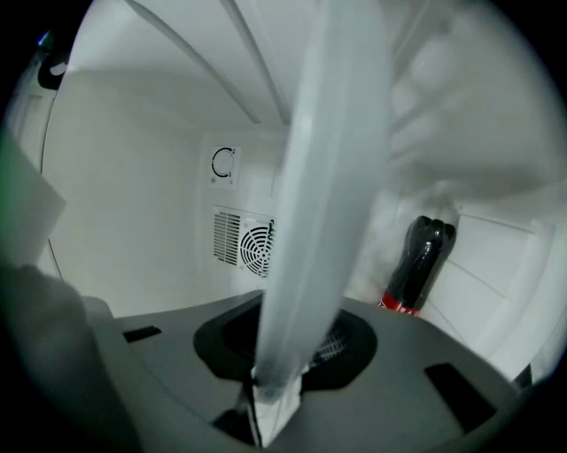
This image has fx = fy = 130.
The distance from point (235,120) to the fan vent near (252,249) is 17 cm.
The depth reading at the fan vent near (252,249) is 19 cm.
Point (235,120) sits 13 cm from the camera.
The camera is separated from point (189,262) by 20 cm.
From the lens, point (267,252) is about 19 cm away.
